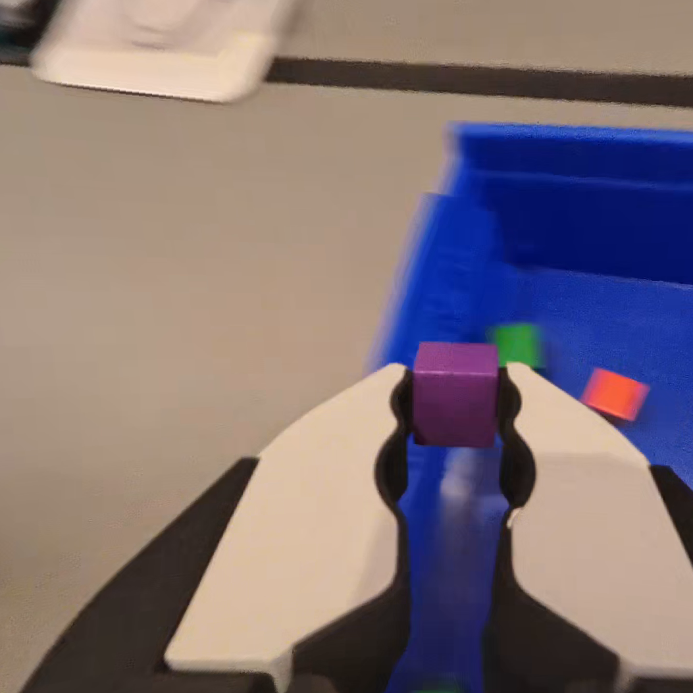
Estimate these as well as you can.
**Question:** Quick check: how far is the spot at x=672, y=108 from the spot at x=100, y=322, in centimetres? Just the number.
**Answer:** 41.3

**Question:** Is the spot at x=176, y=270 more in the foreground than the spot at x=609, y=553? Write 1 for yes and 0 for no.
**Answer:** 0

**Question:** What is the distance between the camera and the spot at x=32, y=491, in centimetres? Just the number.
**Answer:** 40.6

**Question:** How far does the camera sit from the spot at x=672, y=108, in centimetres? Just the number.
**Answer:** 30.7

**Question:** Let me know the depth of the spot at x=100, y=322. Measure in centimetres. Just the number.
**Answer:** 43.6

